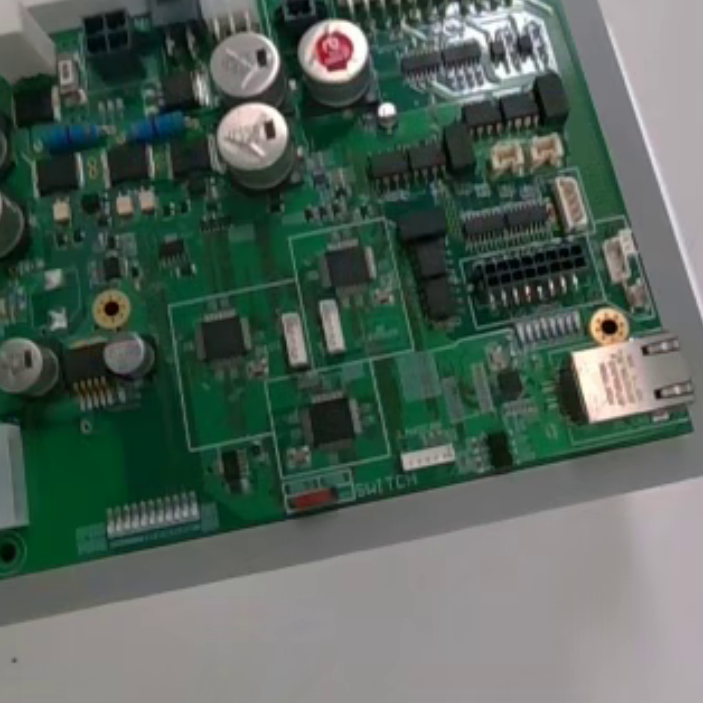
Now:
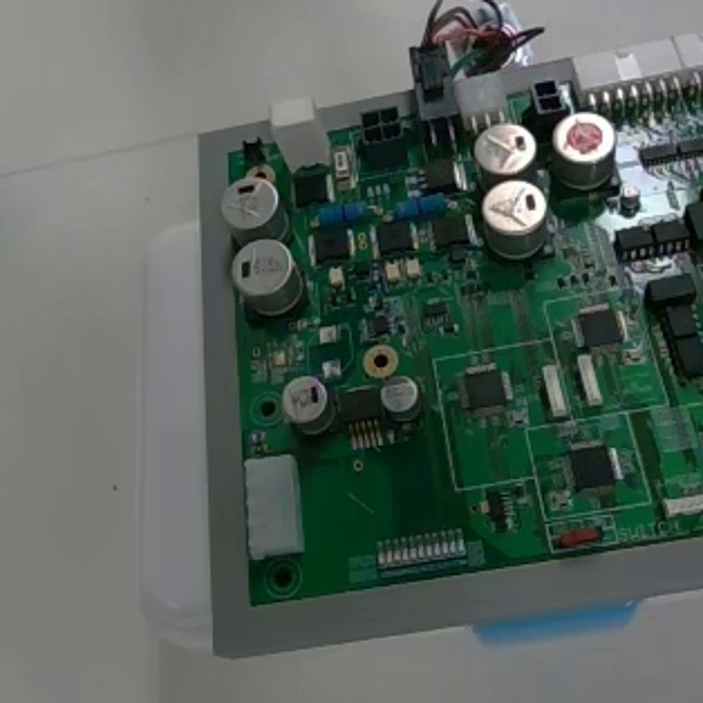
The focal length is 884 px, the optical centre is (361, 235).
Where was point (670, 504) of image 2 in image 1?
[408, 458]
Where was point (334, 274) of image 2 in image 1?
[60, 208]
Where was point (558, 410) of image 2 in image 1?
[298, 360]
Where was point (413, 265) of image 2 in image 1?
[147, 196]
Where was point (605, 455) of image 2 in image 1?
[346, 407]
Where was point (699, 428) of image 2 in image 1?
[443, 374]
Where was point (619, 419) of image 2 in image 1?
[362, 367]
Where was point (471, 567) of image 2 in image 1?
[204, 532]
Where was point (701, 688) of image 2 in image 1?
[480, 564]
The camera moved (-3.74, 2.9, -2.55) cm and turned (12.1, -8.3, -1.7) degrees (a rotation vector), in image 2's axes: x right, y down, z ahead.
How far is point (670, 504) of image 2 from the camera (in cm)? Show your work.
Match in image 1: (408, 458)
Lens distortion: small
Corrected for the turn = (408, 458) rotated by (-12.1, 8.3, 1.7) degrees = (538, 681)
Parallax in y = 681 - 504 = 177 px
Pixels from centre = 681 - 235 = 446 px
Depth = (focal length × move down - pixels from centre × move ahead) / parallax = (884 × 2.9 - 446 × (-2.55)) / 177 = (2563.6 - (-1137.3)) / 177 = 3700.9 / 177 = 20.9 cm
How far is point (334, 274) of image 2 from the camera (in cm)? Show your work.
Match in image 1: (60, 208)
Lens distortion: small
Corrected for the turn = (60, 208) rotated by (-12.1, 8.3, 1.7) degrees = (192, 387)
Parallax in x = 192 - 334 = -142 px
Pixels from centre = 192 - 361 = -169 px
Depth = (focal length × move right - pixels from centre × move ahead) / parallax = (884 × (-3.74) - (-169) × (-2.55)) / (-142) = (-3306.16 - 430.95) / (-142) = -3737.11 / (-142) = 26.3 cm
